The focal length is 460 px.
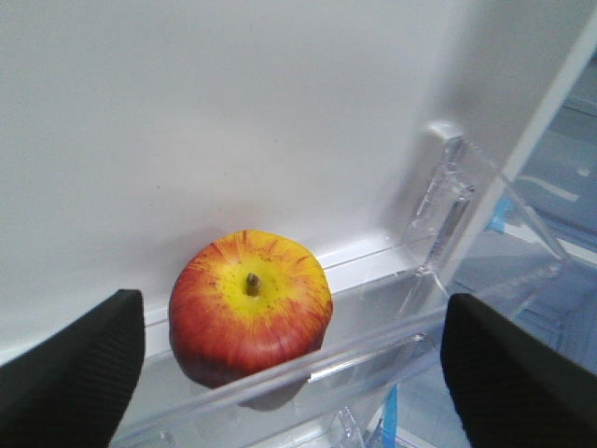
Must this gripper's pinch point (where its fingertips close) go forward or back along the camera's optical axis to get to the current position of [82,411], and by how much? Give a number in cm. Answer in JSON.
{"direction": "back", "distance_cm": 3.2}

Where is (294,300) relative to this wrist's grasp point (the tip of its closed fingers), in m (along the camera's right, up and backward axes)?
(-0.002, -0.006, -0.059)

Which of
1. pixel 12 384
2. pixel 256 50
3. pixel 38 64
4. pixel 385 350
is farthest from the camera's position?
pixel 385 350

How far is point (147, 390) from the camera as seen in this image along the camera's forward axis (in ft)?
0.738

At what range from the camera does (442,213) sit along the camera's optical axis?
0.822ft

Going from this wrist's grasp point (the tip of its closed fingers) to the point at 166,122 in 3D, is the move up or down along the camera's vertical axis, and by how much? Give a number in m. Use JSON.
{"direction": "up", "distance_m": 0.061}

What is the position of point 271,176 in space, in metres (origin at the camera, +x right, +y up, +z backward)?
(-0.012, 0.014, -0.203)

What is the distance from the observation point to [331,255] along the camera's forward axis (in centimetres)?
26.1

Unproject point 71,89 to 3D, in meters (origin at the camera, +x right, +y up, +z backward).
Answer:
(-0.071, 0.037, -0.145)

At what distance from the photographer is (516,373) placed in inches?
3.42

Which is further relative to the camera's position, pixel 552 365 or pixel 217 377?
pixel 217 377

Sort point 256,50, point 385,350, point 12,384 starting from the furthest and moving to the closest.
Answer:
point 385,350, point 256,50, point 12,384

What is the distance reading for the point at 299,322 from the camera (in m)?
0.177

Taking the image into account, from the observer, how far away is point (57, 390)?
0.078 meters

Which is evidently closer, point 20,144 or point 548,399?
point 548,399

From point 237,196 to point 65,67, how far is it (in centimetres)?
8.4

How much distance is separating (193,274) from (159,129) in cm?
5.8

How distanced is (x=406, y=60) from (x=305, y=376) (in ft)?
0.429

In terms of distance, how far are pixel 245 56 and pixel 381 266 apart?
153 millimetres

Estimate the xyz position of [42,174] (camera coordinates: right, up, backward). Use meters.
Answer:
(-0.087, 0.011, -0.158)

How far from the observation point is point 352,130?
0.206 meters

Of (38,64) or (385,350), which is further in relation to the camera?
(385,350)

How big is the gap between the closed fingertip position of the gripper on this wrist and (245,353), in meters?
0.057

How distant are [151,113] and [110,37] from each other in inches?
1.15

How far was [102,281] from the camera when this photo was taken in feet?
0.654

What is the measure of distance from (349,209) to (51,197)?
13.9cm

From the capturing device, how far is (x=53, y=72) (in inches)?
5.46
